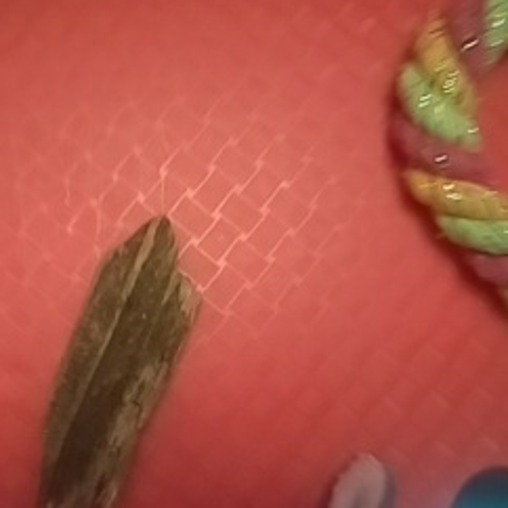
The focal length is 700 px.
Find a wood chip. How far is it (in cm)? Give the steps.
Location: (139, 313)
Edge pixels: (67, 350), (162, 388)
Span in the image = sqrt((162 - 67)^2 + (388 - 350)^2) = 102 px
Real span: about 2.3 cm
Distance = focal length * real span / span in the image = 700 * 2.3 / 102 = 15.8 cm
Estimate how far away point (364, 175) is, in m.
0.167
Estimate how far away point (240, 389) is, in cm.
16.4
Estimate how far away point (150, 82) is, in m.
0.168
